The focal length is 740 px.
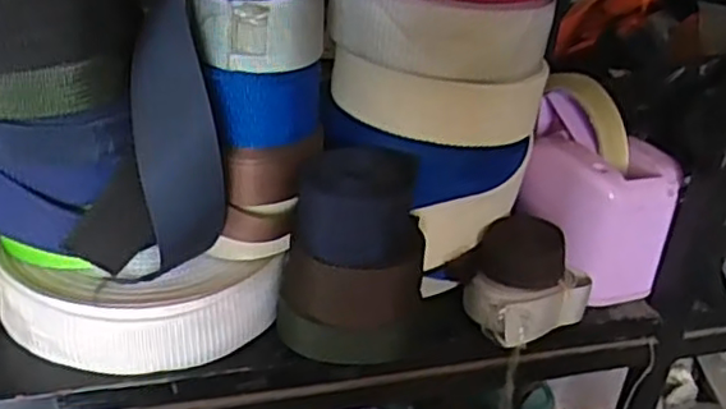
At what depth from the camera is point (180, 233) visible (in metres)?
0.35

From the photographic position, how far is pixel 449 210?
444 mm

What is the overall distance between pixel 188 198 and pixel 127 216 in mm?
32

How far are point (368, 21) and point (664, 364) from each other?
0.30 meters

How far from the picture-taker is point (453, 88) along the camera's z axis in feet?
1.36

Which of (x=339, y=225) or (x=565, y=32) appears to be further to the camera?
(x=565, y=32)

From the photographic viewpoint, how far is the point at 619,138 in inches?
18.45

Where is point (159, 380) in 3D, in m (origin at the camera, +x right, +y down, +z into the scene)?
(-0.106, 0.092, 0.388)

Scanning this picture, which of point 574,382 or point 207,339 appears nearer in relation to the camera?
point 207,339

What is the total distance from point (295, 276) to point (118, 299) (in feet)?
0.30

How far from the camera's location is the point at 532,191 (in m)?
0.48

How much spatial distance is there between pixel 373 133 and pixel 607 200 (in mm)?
147

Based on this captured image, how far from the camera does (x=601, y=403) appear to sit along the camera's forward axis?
59.6cm

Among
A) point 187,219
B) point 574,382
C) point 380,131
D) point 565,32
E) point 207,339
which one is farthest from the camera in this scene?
point 565,32

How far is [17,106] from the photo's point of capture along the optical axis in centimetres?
33.8

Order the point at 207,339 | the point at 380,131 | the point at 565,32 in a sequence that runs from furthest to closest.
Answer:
the point at 565,32, the point at 380,131, the point at 207,339

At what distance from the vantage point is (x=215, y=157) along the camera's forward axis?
348 millimetres

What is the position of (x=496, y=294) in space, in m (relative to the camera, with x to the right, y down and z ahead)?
(0.078, 0.053, 0.435)

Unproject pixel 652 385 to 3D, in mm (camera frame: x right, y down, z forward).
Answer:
(195, 122, 501)

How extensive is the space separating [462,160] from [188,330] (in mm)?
180

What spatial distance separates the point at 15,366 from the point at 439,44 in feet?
0.91

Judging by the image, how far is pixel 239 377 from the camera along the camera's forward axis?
400mm

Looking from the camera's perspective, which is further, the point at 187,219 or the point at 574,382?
the point at 574,382
